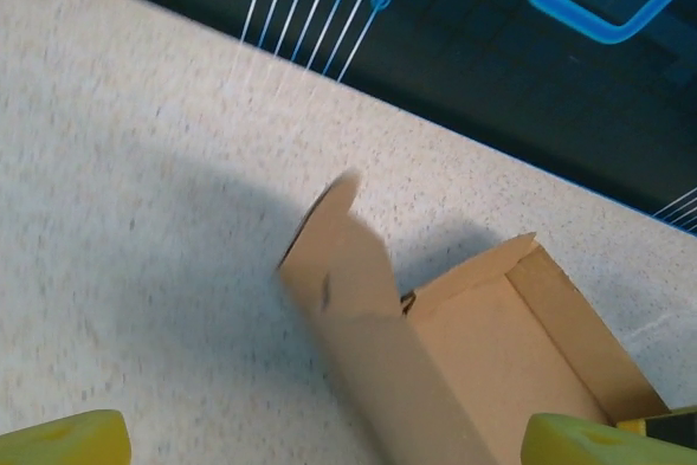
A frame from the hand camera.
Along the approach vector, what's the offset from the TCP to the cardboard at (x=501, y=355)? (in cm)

I'd say 23.9cm.

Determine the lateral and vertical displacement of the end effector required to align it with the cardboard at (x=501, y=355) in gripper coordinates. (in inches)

Shift 5.7in to the right and 6.5in down.

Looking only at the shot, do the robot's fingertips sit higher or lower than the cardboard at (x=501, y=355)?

In the shot, the robot's fingertips appear lower than the cardboard at (x=501, y=355).

